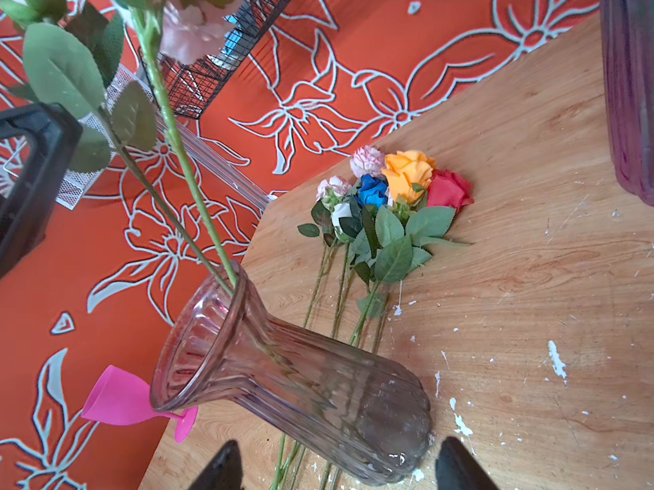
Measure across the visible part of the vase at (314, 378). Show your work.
Actual size ~ 22.1 cm
Edges: (173, 329), (430, 419)
Size in pixels = sqrt((430 - 173)**2 + (419 - 329)**2) = 272 px
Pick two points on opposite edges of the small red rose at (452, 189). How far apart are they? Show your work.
Actual size ~ 4.6 cm
Edges: (429, 186), (470, 192)
Size in pixels = sqrt((470 - 429)**2 + (192 - 186)**2) = 41 px
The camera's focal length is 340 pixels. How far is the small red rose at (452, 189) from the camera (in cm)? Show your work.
Depth = focal length * actual size / size in pixels = 340 * 4.6 / 41 = 38.1 cm
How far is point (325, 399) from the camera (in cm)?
24.3
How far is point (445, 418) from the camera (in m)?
0.298
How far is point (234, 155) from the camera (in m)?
0.901
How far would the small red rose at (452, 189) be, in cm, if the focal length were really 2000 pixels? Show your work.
Depth = focal length * actual size / size in pixels = 2000 * 4.6 / 41 = 224.4 cm
